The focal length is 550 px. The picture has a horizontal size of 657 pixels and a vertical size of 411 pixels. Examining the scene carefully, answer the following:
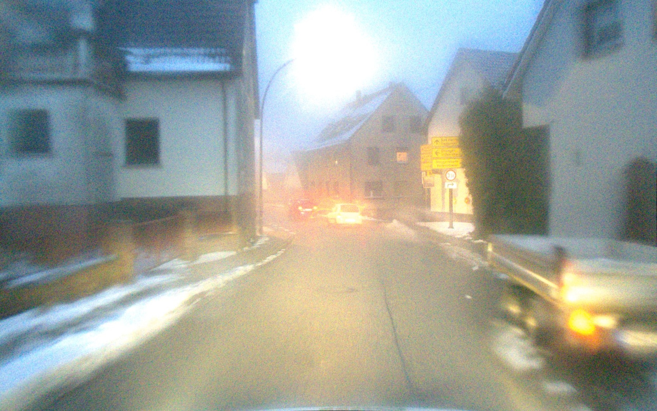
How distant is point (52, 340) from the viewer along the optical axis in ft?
18.7

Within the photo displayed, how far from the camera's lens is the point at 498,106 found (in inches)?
792

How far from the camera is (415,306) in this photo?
828 centimetres

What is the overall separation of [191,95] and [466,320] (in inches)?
419

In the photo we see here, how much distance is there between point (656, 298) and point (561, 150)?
9589mm

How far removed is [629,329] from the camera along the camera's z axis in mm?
5041

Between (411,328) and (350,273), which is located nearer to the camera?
(411,328)

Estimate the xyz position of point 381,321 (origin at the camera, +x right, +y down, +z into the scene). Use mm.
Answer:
(626, 1490, 7271)

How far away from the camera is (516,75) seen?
49.3ft

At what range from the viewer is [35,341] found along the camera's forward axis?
556 centimetres

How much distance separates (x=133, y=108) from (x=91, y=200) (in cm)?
342

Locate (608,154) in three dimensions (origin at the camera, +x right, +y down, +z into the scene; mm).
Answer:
(6170, -1020, 12392)

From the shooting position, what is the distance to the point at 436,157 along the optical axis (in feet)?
92.4

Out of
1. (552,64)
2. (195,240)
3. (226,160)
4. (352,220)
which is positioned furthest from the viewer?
(352,220)

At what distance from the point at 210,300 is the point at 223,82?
8274 millimetres

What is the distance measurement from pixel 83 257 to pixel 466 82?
92.7 feet

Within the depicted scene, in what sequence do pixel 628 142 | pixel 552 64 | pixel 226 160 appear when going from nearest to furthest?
pixel 628 142
pixel 552 64
pixel 226 160

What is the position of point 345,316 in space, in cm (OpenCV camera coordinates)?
(16, 148, 751)

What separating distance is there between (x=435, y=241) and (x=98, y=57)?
1450cm

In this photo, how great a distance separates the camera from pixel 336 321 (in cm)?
722

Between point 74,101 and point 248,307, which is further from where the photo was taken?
point 74,101

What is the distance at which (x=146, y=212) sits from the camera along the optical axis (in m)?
13.5

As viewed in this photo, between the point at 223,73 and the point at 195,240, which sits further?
the point at 223,73
